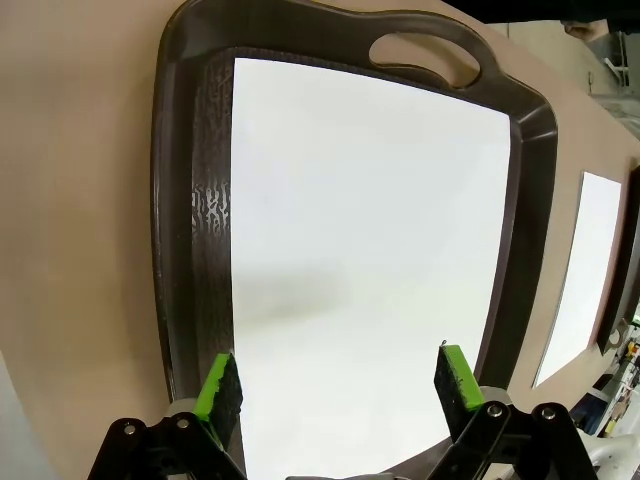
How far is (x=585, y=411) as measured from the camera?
6.689 ft

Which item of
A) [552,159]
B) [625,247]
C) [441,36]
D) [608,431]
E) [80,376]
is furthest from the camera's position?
[608,431]

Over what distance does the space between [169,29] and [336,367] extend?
20.4 cm

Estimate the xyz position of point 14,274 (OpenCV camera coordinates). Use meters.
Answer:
(-0.137, 0.008, 0.116)

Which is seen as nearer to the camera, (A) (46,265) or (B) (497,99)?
(A) (46,265)

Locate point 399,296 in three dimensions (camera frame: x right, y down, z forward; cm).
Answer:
(4.9, 2.6, 23.2)

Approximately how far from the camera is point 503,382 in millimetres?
306

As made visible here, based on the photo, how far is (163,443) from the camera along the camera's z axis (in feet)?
0.28

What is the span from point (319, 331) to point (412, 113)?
0.461 feet

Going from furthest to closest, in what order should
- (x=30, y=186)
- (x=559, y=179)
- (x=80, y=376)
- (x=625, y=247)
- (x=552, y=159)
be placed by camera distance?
(x=625, y=247)
(x=559, y=179)
(x=552, y=159)
(x=80, y=376)
(x=30, y=186)

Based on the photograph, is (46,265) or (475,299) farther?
(475,299)

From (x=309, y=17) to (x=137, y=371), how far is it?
0.627ft

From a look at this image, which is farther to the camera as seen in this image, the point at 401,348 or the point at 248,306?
the point at 401,348

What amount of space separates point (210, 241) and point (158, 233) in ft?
0.10

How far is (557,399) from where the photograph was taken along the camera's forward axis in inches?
21.25

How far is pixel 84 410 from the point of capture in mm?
146

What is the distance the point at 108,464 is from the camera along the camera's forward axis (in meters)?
0.07

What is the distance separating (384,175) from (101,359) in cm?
18.0

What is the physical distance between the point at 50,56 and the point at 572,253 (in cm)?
51.4

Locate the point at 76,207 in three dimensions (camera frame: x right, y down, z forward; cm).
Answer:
(-10.5, -2.1, 12.7)

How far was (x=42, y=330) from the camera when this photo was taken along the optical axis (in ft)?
0.42

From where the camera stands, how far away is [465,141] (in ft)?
0.74

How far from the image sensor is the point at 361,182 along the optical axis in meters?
0.20
